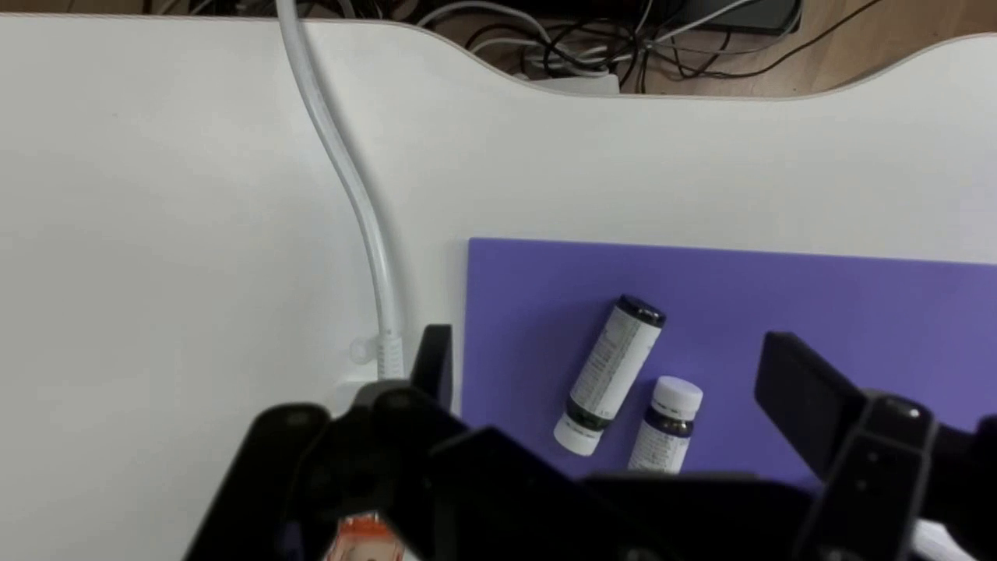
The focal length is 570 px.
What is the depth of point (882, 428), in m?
0.11
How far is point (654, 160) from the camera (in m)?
0.27
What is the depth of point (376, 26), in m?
0.26
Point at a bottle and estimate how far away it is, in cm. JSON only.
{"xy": [666, 425], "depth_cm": 27.4}
